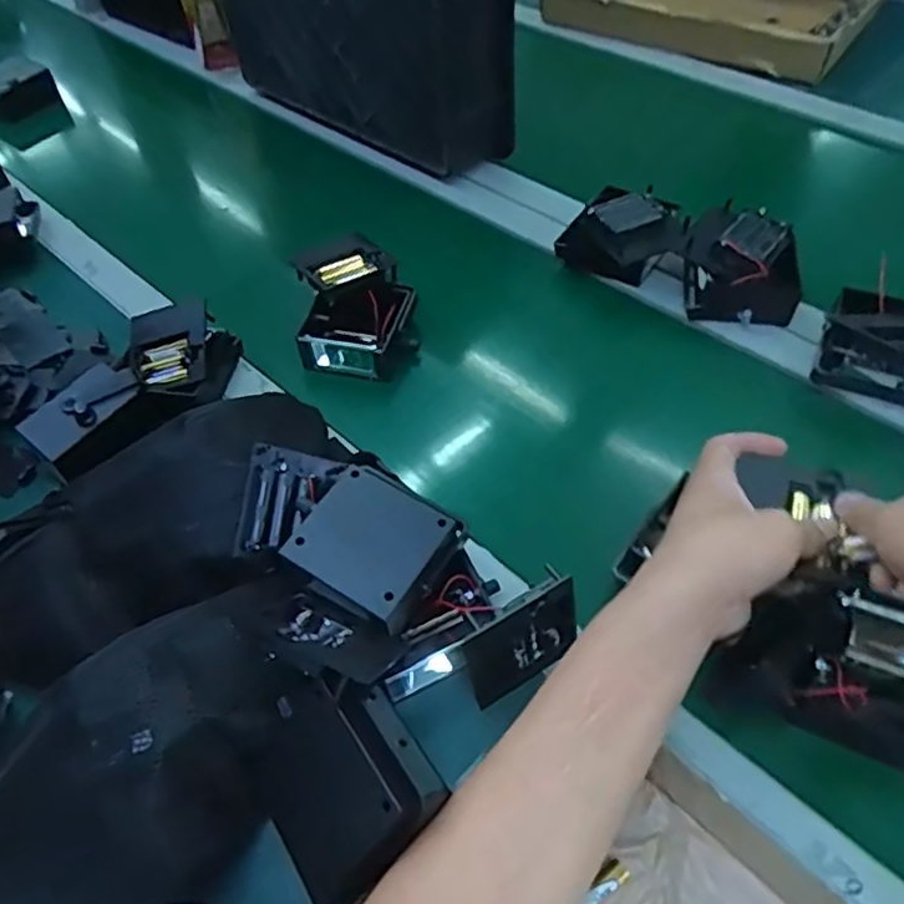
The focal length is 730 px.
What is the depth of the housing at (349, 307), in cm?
67.8
